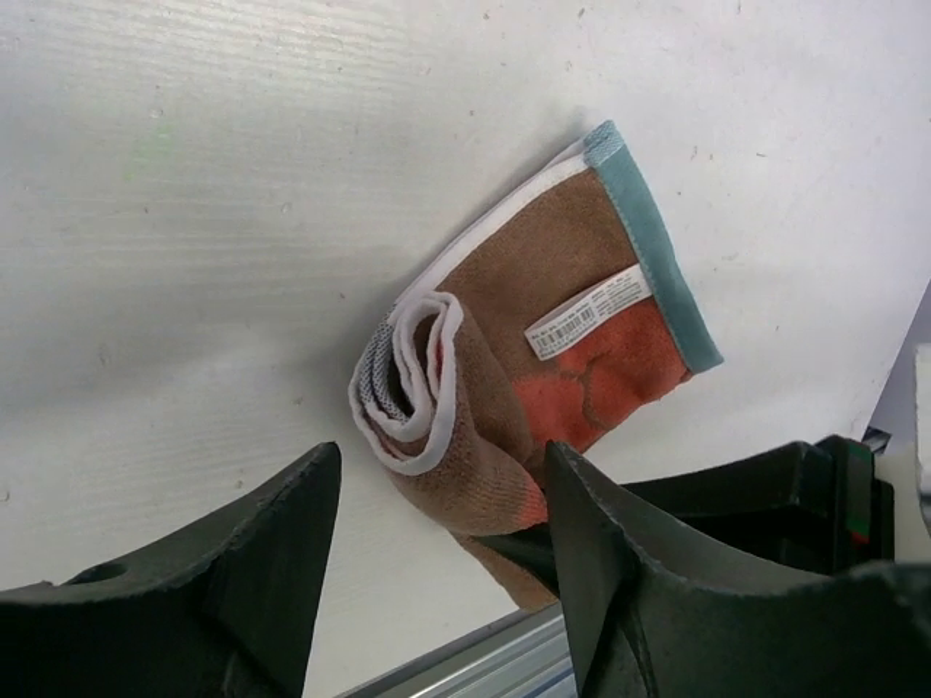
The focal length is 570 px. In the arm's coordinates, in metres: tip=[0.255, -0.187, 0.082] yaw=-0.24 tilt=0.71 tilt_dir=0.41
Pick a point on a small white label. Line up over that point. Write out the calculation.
Small white label: at (589, 309)
Spot straight below the gripper: (356, 369)
Gap right in the image ≈ 0.104 m
Gap up in the image ≈ 0.001 m
Image right, in the arm's axes = (cos(yaw), sin(yaw)) = (cos(-0.24), sin(-0.24)) = (0.971, -0.238)
Image up, in the arm's axes = (-sin(yaw), cos(yaw)) = (0.238, 0.971)
Move = gap right · image right + gap up · image up = 0.104 · (0.971, -0.238) + 0.001 · (0.238, 0.971) = (0.101, -0.024) m
New position = tip + move = (0.255, -0.187) + (0.101, -0.024) = (0.356, -0.211) m
Distance to move = √(0.101² + (-0.024)²) = 0.104 m
Lined up before moving (within 0.02 m)? 0.104 ≥ 0.02, so no
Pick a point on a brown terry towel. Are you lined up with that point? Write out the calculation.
Brown terry towel: at (554, 320)
Spot straight below the gripper: (356, 369)
Gap right in the image ≈ 0.088 m
Gap up in the image ≈ -0.002 m
Image right, in the arm's axes = (cos(yaw), sin(yaw)) = (cos(-0.24), sin(-0.24)) = (0.971, -0.238)
Image up, in the arm's axes = (-sin(yaw), cos(yaw)) = (0.238, 0.971)
Move = gap right · image right + gap up · image up = 0.088 · (0.971, -0.238) + (-0.002) · (0.238, 0.971) = (0.085, -0.023) m
New position = tip + move = (0.255, -0.187) + (0.085, -0.023) = (0.340, -0.210) m
Distance to move = √(0.085² + (-0.023)²) = 0.088 m
Lined up (within 0.02 m)? 0.088 ≥ 0.02, so no
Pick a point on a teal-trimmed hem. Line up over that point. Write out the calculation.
Teal-trimmed hem: at (608, 159)
Spot straight below the gripper: (356, 369)
Gap right in the image ≈ 0.111 m
Gap up in the image ≈ 0.061 m
Image right, in the arm's axes = (cos(yaw), sin(yaw)) = (cos(-0.24), sin(-0.24)) = (0.971, -0.238)
Image up, in the arm's axes = (-sin(yaw), cos(yaw)) = (0.238, 0.971)
Move = gap right · image right + gap up · image up = 0.111 · (0.971, -0.238) + 0.061 · (0.238, 0.971) = (0.122, 0.033) m
New position = tip + move = (0.255, -0.187) + (0.122, 0.033) = (0.377, -0.154) m
Distance to move = √(0.122² + 0.033²) = 0.126 m
Lined up before moving (within 0.02 m)? 0.126 ≥ 0.02, so no
